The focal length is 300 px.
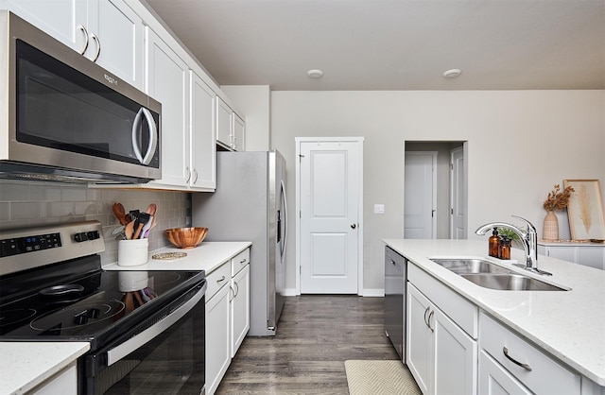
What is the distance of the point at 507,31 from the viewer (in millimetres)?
2547

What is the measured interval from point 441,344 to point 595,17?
9.06ft

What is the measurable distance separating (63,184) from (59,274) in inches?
17.0

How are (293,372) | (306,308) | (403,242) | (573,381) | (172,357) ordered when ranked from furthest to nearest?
(306,308) → (403,242) → (293,372) → (172,357) → (573,381)

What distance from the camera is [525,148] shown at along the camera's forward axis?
157 inches

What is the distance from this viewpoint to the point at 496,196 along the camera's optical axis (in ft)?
13.1

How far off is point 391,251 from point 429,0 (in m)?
1.87

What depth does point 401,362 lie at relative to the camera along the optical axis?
2320 millimetres

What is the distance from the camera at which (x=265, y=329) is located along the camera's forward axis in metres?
2.75

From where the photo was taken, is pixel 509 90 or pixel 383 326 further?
pixel 509 90

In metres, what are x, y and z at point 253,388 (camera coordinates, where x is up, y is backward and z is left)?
(-1.27, -2.02, 0.32)

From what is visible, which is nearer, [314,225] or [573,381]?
[573,381]

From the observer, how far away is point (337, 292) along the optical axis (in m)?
3.95

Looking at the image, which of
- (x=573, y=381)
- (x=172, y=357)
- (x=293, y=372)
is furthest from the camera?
(x=293, y=372)

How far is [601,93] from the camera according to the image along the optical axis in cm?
397

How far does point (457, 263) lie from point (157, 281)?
1.79 m

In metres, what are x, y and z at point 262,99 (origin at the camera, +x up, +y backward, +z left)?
(1.22, -3.78, 0.50)

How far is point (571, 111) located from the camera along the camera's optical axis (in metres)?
3.99

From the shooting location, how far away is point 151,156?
1.45 meters

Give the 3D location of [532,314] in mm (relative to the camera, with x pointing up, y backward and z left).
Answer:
(-392, -1022, -773)

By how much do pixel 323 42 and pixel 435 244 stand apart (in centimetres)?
200

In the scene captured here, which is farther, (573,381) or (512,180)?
(512,180)

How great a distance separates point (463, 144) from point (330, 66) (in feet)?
7.30
